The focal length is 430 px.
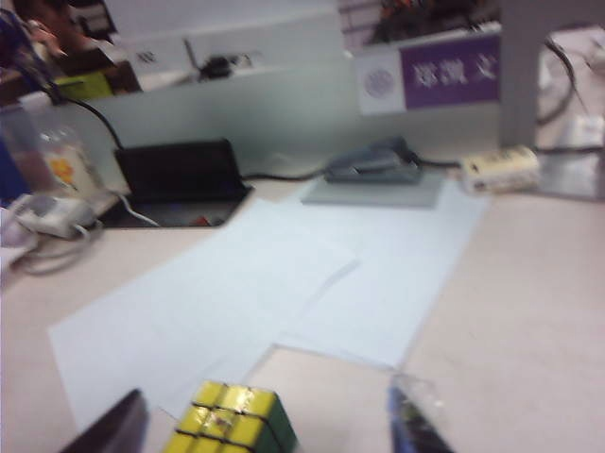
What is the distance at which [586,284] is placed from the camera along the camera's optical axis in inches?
14.28

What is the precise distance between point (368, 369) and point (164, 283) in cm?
28.1

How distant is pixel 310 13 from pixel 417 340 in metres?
0.531

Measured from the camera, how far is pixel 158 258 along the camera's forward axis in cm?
56.6

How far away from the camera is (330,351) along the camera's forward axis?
36.8 cm

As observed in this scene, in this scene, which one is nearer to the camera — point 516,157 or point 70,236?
point 516,157

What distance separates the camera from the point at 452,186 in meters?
0.540

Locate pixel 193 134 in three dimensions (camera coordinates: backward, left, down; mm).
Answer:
(-703, 187, -148)

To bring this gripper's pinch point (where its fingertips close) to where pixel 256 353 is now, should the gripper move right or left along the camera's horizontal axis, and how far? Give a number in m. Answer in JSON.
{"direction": "left", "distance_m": 0.037}

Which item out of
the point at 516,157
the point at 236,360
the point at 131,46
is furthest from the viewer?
the point at 131,46

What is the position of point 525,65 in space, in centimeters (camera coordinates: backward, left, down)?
(-47.7, -24.0, -17.7)

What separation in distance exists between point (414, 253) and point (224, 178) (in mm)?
348

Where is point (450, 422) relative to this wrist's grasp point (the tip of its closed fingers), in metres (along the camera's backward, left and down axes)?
(-0.198, -0.106, 0.097)

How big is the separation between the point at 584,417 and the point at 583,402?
0.011 metres

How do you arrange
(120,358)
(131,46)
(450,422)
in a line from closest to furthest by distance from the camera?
(450,422) → (120,358) → (131,46)

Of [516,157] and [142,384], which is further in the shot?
[516,157]

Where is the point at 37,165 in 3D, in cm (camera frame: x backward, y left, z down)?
(-86.8, 54.4, -12.0)

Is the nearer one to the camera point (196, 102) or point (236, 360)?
point (236, 360)

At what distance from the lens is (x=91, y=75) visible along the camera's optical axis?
96.3 cm

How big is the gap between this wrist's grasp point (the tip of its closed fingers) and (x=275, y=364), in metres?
0.289

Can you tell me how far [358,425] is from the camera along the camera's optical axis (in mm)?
308

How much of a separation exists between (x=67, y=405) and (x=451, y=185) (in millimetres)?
477

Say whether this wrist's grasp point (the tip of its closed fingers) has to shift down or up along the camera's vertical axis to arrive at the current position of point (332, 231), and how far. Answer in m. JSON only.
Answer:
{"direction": "up", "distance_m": 0.029}

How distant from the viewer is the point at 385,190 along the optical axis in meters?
0.567

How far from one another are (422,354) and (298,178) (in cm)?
37.5

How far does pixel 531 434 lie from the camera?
27.4 cm

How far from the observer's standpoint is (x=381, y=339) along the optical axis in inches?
14.41
